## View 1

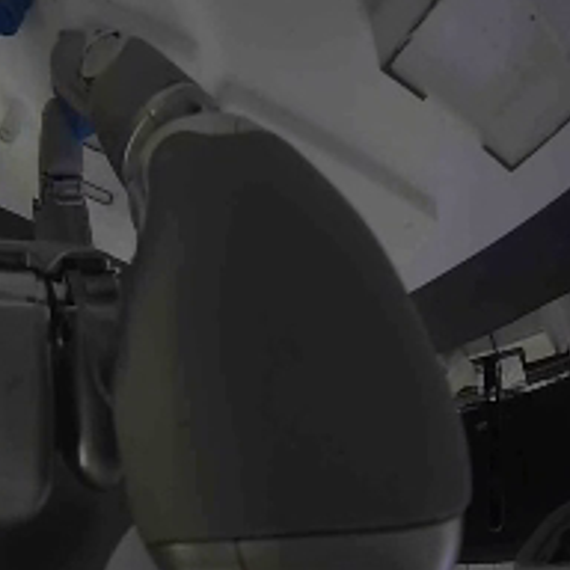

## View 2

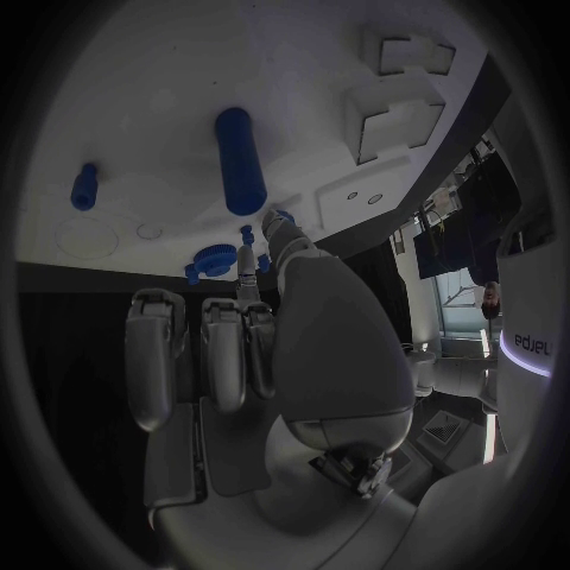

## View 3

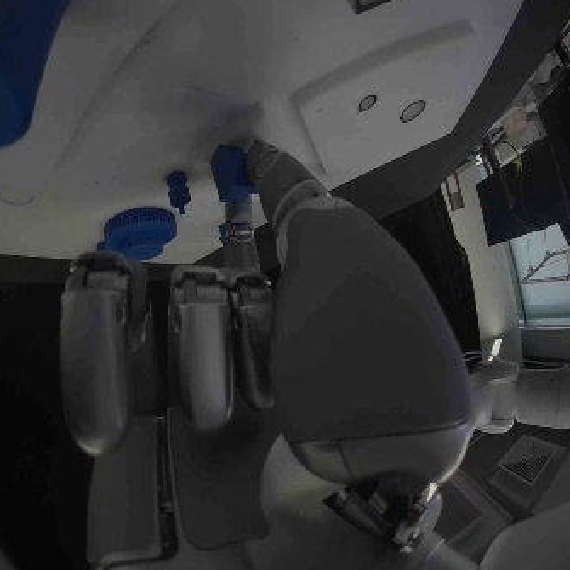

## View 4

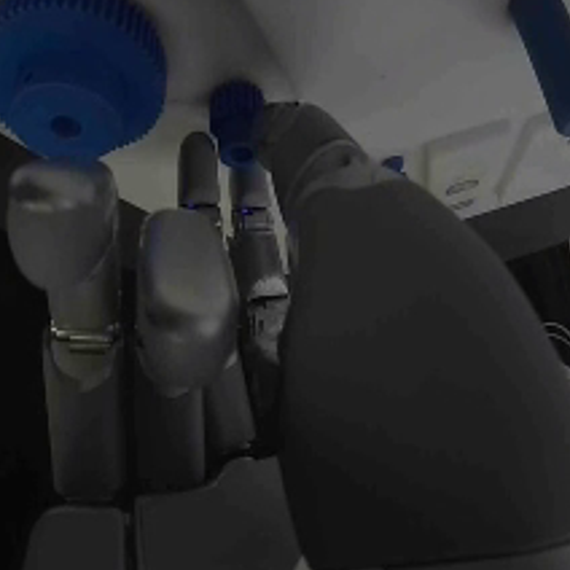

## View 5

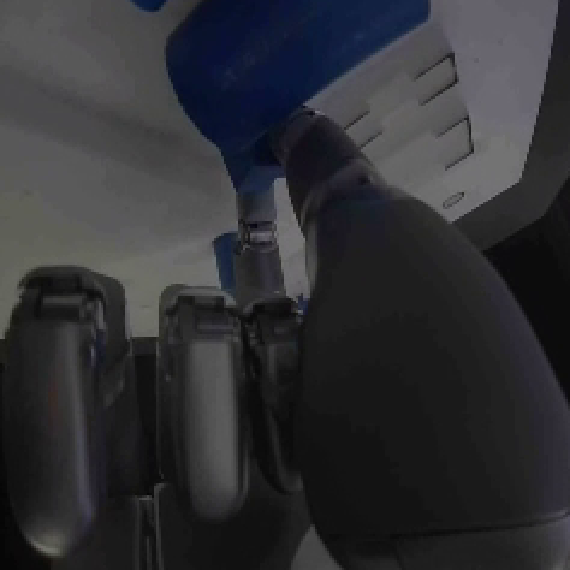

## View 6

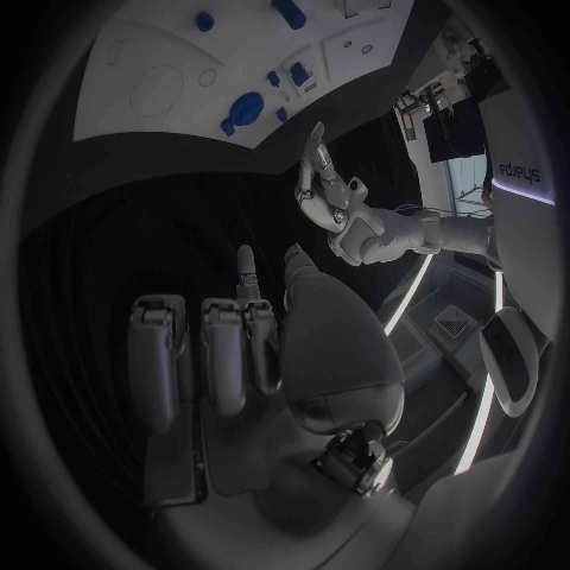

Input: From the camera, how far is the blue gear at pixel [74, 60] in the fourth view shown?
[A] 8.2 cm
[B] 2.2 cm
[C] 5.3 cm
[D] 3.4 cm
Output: [A] 8.2 cm
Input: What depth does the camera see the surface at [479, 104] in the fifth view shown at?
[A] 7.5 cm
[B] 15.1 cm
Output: [B] 15.1 cm
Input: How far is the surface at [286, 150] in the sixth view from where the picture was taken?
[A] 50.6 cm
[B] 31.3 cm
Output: [A] 50.6 cm
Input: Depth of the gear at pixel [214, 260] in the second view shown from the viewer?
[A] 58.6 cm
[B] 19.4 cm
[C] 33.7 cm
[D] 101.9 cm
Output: [B] 19.4 cm
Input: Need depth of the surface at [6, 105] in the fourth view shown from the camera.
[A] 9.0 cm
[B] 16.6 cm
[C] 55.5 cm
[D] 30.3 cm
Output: [A] 9.0 cm
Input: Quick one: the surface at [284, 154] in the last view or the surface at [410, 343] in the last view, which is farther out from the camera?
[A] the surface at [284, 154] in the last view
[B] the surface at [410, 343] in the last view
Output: [B] the surface at [410, 343] in the last view
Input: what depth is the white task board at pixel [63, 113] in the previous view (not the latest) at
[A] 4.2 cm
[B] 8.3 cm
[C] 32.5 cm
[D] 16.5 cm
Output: [B] 8.3 cm
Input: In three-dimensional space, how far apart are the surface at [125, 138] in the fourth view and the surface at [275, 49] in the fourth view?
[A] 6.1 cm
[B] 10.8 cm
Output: [A] 6.1 cm
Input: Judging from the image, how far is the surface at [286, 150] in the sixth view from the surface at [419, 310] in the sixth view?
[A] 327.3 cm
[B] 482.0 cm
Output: [A] 327.3 cm
